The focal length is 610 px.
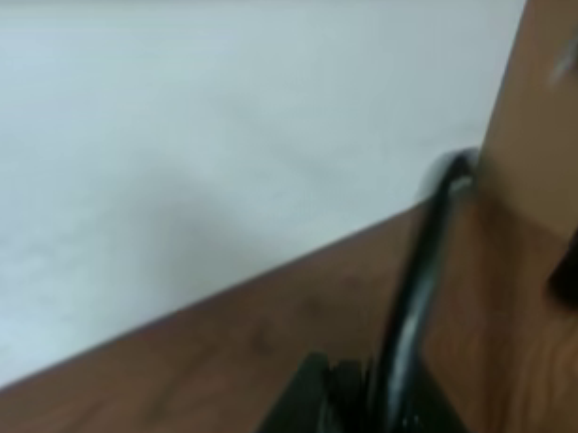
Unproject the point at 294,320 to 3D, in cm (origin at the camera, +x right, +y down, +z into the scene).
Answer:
(0.9, 12.0, 72.7)

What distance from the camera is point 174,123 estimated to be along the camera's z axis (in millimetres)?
574

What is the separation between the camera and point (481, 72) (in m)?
0.915

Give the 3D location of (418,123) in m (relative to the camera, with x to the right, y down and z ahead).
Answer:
(0.188, -0.134, 0.862)

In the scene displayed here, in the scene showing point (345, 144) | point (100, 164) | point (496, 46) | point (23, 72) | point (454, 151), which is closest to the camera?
point (23, 72)

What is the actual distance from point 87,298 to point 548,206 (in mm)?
720

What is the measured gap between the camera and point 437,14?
2.506 ft

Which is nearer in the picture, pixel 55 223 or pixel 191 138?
pixel 55 223

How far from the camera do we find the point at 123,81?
518 mm

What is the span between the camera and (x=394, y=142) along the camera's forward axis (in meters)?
0.842

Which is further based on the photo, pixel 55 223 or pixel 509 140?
pixel 509 140

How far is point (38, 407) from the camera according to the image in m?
0.588

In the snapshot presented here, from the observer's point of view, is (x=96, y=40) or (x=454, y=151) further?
(x=454, y=151)

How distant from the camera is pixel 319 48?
65.0 centimetres

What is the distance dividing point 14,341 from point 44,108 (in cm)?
22.4

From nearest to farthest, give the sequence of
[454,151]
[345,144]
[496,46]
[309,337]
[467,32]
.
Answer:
1. [309,337]
2. [345,144]
3. [467,32]
4. [496,46]
5. [454,151]

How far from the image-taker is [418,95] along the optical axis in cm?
82.6

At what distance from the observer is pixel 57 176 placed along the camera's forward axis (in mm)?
524

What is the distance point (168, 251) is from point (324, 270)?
9.21 inches

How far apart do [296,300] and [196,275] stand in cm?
12.6

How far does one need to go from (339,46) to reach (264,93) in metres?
0.110

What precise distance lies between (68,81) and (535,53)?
28.21 inches

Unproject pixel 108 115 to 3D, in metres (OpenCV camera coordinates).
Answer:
(-0.149, -0.085, 0.525)
